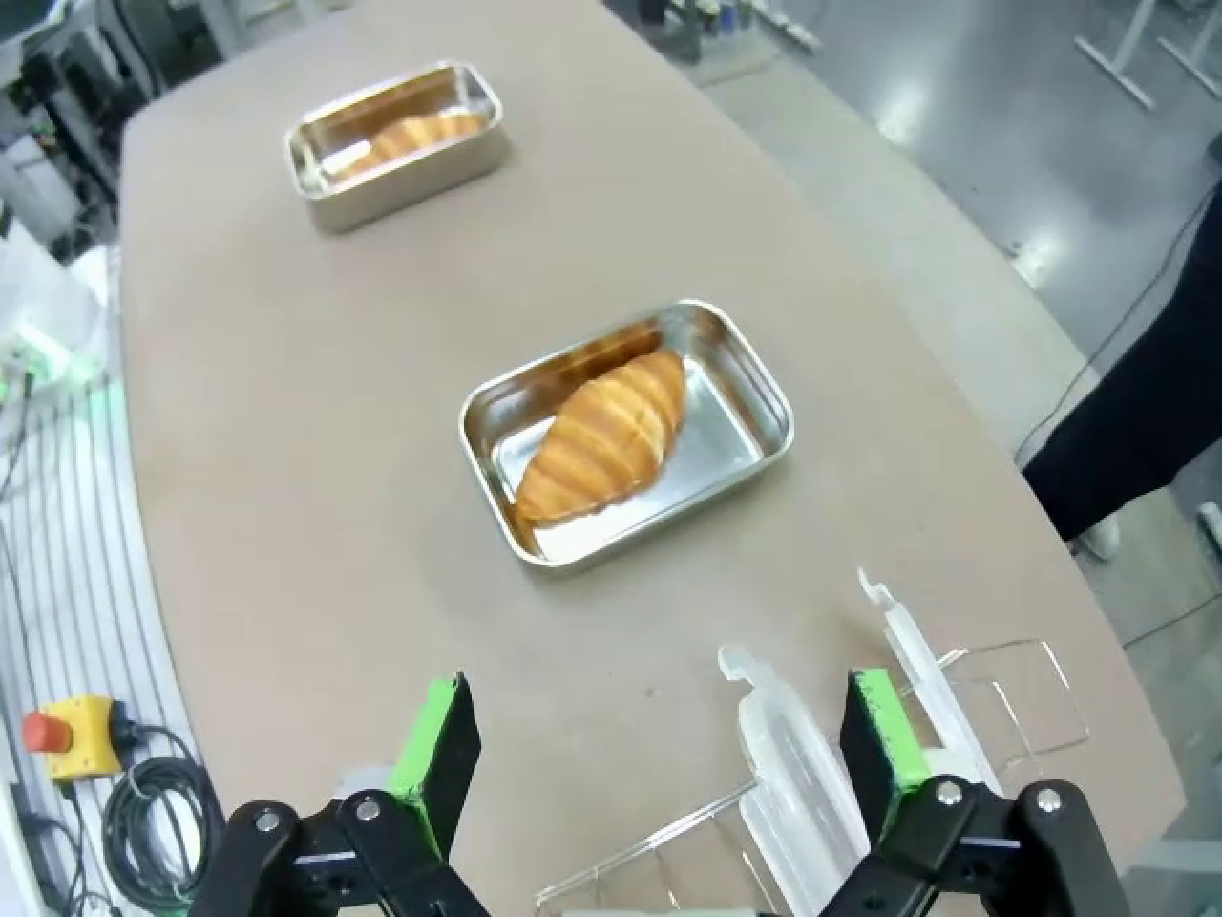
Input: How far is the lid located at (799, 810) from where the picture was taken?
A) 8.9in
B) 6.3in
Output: A
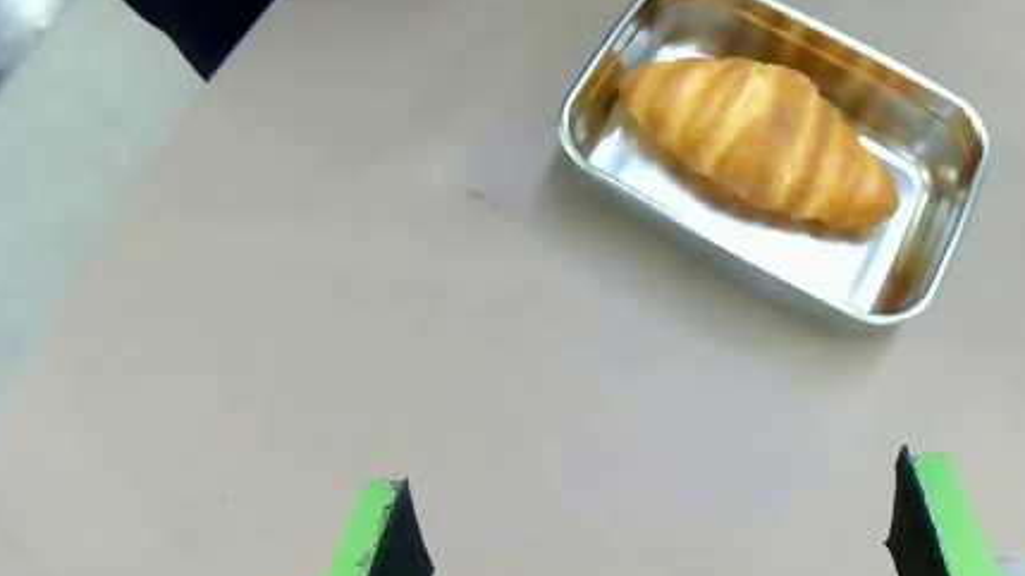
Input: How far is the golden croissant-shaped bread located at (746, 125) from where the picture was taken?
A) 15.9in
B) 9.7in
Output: A
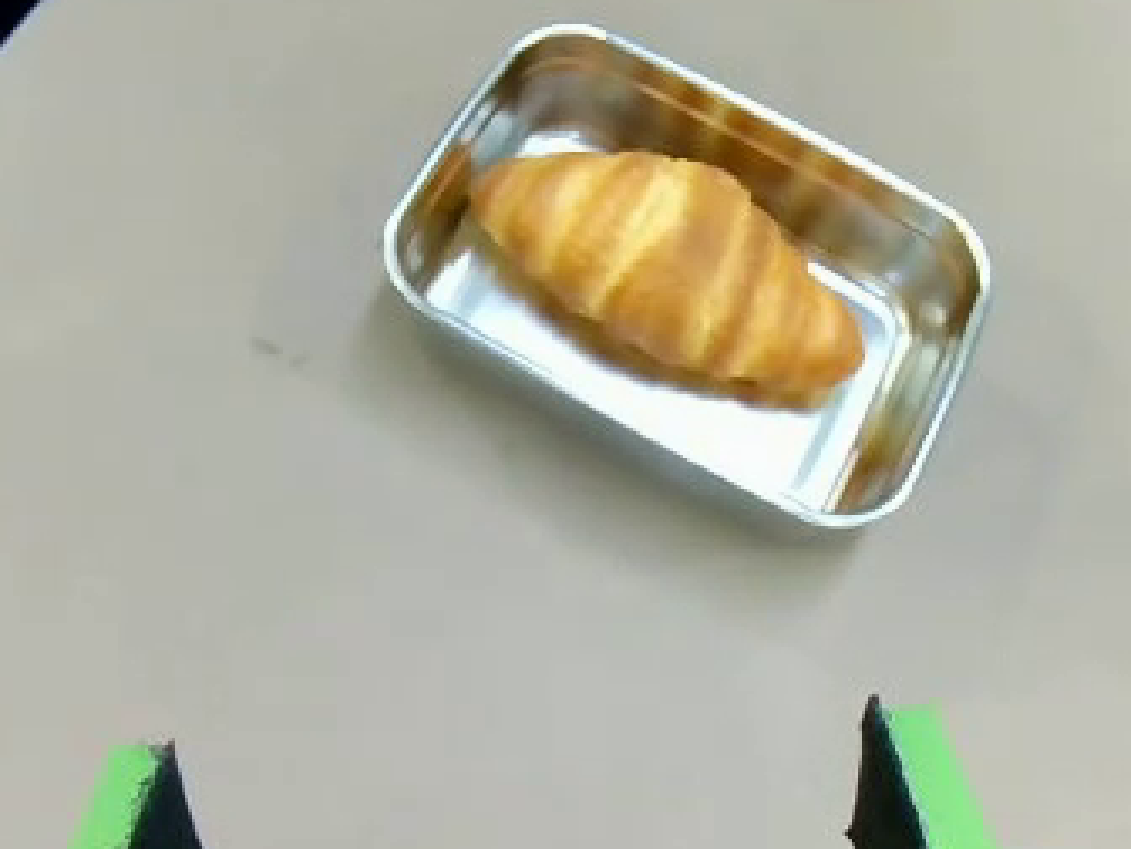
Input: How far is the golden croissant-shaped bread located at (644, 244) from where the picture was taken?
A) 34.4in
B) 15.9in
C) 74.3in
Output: B
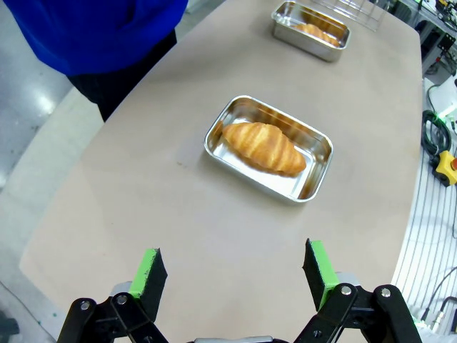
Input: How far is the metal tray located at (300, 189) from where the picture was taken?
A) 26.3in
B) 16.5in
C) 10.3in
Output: B
